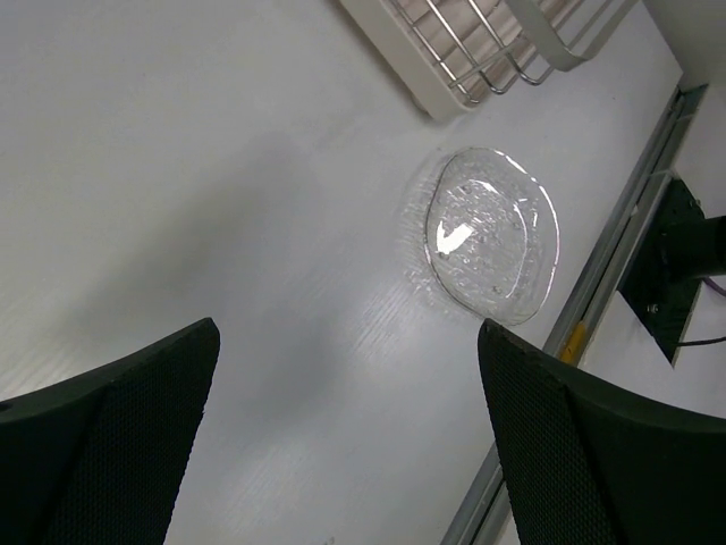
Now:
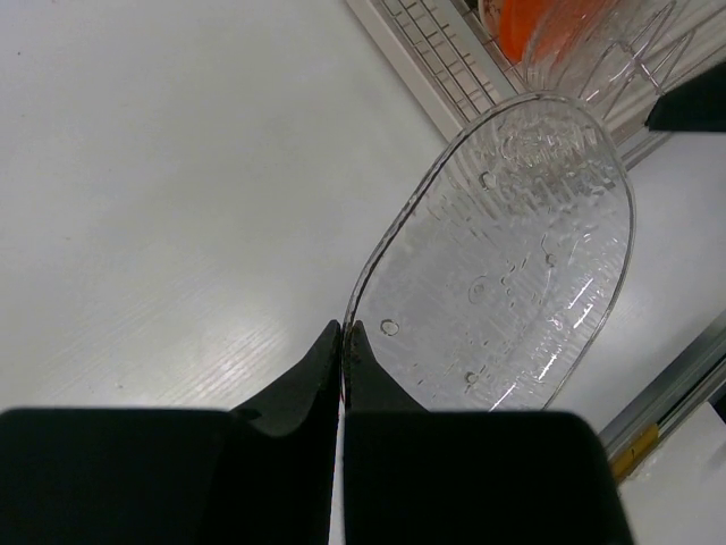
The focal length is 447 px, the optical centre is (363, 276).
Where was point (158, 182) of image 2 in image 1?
out of view
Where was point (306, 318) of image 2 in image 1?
[239, 273]
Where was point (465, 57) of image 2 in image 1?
out of view
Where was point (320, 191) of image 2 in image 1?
[225, 106]
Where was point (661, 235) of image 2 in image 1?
[559, 145]
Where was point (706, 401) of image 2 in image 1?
[615, 291]
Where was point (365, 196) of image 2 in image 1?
[283, 113]
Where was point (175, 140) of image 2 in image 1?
out of view
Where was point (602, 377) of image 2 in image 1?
[537, 286]
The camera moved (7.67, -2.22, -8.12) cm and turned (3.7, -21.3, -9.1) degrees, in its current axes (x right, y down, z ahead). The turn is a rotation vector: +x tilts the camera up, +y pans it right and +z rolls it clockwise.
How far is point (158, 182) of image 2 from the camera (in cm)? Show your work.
Match in image 1: out of view, so can't triangulate
Depth: about 37.2 cm
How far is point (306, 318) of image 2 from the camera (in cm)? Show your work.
Match in image 1: (239, 273)
Lens distortion: small
Corrected for the turn = (239, 273) rotated by (-3.7, 21.3, 9.1) degrees = (407, 296)
Parallax in x = 407 - 306 = 101 px
Pixels from centre = 407 - 363 = 44 px
Depth = (focal length * move right - pixels from centre * move ahead) / parallax = (447 * 7.67 - 44 * (-8.12)) / 101 = (3428.49 - (-357.28)) / 101 = 3785.77 / 101 = 37.5 cm
